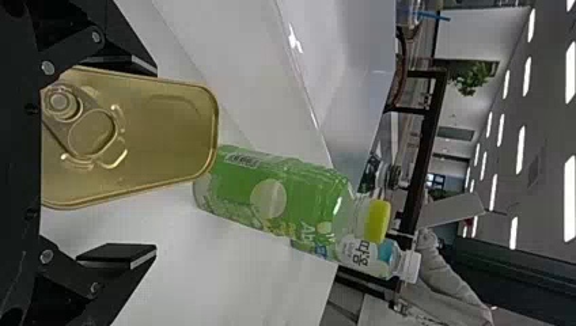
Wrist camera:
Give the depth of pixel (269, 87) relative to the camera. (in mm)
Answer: approx. 207 millimetres
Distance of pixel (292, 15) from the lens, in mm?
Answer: approx. 328 millimetres
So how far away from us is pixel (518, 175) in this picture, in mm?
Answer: approx. 5885 millimetres
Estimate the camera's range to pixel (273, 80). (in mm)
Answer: approx. 198 millimetres
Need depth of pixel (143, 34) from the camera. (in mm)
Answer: approx. 182 millimetres
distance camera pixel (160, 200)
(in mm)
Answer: approx. 218 millimetres
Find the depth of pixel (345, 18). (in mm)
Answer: approx. 446 millimetres
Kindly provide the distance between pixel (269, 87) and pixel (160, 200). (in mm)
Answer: approx. 116 millimetres
